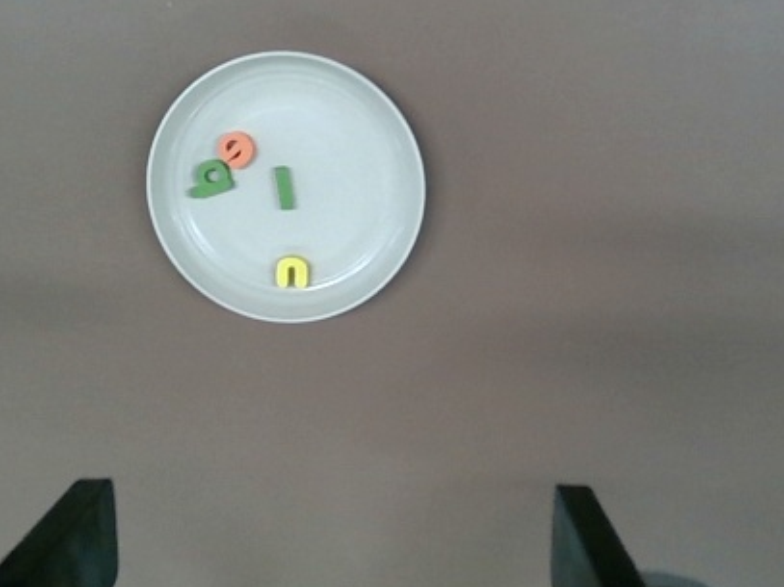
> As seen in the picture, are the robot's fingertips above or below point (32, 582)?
above
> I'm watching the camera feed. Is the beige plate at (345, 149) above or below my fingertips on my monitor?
above
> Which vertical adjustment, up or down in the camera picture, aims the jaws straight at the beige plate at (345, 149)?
up
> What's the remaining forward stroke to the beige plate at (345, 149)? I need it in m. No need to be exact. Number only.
0.39
